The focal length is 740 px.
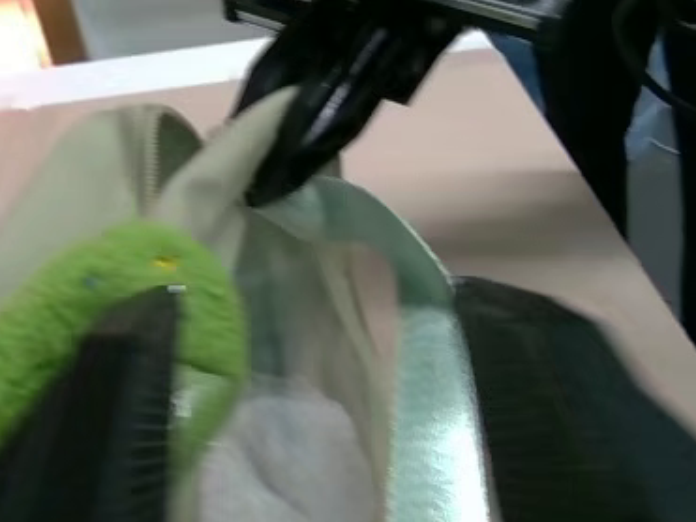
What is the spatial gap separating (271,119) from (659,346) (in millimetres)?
222

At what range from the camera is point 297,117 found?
0.21 metres

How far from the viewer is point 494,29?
223mm

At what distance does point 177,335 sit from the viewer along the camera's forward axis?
9.4 cm

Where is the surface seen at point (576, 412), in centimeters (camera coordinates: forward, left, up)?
(7.2, -2.1, -1.4)

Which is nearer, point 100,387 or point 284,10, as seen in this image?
point 100,387

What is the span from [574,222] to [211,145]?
0.895 feet

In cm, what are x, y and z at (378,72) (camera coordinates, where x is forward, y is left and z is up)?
(22.9, -0.9, 5.7)

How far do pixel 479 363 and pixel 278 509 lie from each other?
18.9cm

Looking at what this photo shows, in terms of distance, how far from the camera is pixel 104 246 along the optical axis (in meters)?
0.11

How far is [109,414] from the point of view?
0.07 metres

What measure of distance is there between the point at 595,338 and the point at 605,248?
34.1cm

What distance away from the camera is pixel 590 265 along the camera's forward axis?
396mm

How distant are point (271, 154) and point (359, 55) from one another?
4.3cm

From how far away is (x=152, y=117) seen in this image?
0.713ft

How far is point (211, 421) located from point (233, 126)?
0.12 m

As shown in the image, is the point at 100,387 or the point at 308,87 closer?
the point at 100,387

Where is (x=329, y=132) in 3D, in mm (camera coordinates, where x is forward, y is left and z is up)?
(218, 6, 37)

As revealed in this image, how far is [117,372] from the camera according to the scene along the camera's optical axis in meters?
0.08

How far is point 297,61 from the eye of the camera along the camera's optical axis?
0.24 meters
